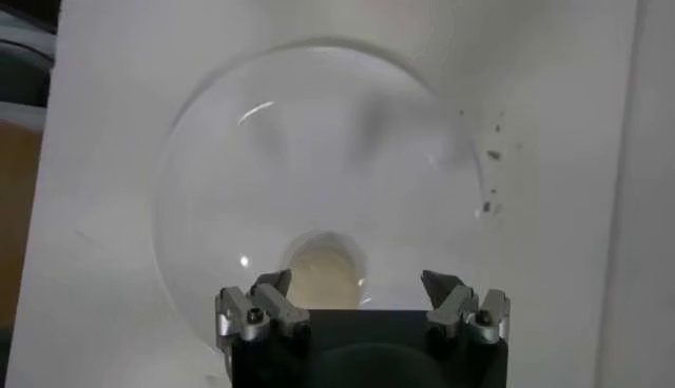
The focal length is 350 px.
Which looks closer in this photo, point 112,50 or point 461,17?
point 112,50

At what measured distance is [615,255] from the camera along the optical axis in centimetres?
38.9

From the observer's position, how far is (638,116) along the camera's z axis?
0.380 metres

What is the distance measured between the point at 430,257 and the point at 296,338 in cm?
23.9

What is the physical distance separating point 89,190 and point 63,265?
7.3 centimetres

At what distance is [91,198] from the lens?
32.5cm

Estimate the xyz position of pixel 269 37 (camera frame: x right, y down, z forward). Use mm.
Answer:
(-71, -158, 343)

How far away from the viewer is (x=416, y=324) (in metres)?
0.157

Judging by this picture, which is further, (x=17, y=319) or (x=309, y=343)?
(x=17, y=319)

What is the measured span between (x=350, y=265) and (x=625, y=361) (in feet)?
1.020

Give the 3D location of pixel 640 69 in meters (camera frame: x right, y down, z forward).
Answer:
(0.330, -0.142, 0.383)

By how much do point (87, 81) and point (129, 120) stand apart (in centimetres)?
5.2

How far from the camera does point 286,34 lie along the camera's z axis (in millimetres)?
344

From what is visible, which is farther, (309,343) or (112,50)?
(112,50)

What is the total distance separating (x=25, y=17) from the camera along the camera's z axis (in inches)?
28.54

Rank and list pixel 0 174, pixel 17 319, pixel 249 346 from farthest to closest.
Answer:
pixel 0 174 → pixel 17 319 → pixel 249 346

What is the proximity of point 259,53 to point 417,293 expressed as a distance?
287 millimetres

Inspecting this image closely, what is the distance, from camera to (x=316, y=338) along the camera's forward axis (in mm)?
145

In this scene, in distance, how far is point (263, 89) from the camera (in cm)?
32.8

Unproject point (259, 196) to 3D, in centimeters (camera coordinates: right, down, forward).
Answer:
(-7.9, -0.1, 33.9)

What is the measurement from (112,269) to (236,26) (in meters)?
0.260

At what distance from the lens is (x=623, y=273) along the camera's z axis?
1.242 feet

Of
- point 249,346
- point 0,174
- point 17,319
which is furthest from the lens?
point 0,174
